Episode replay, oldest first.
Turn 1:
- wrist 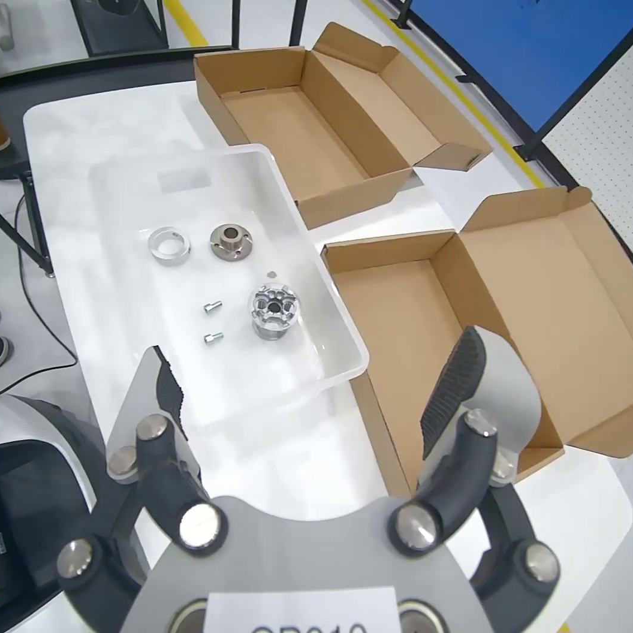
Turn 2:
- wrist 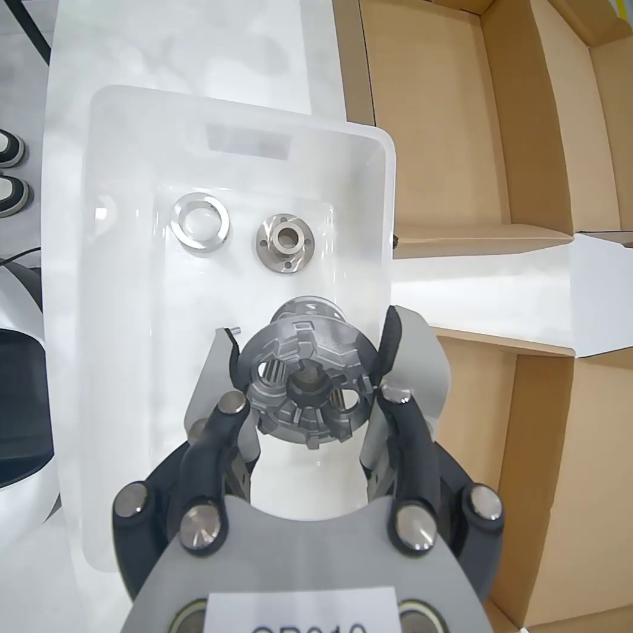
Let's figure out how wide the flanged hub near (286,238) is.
5.7 cm
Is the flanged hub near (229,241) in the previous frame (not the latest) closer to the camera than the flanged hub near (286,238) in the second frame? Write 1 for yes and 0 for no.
0
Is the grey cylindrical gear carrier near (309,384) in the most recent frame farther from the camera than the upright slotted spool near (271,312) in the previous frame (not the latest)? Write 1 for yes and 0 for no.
0
